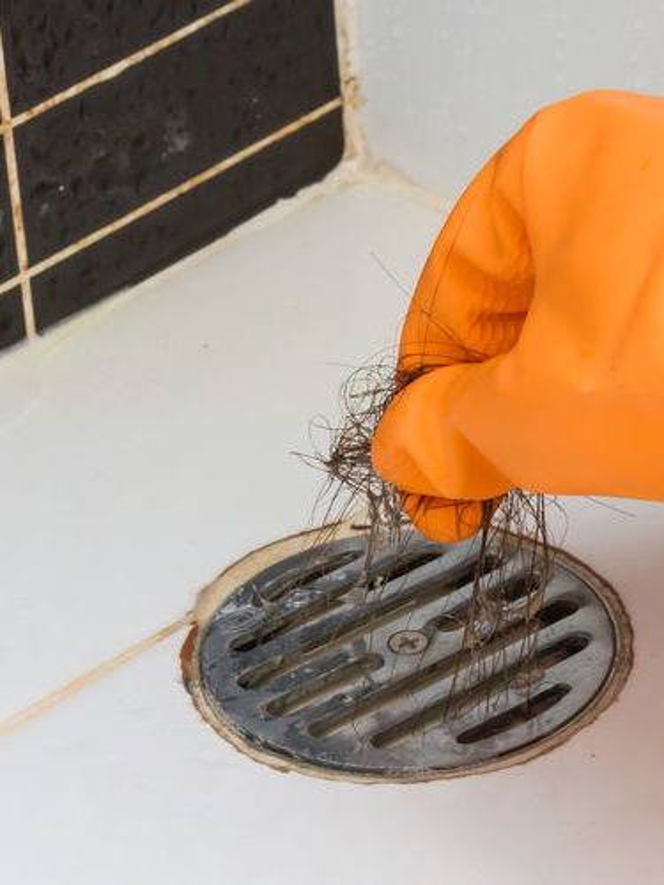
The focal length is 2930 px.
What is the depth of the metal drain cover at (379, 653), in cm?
67.3
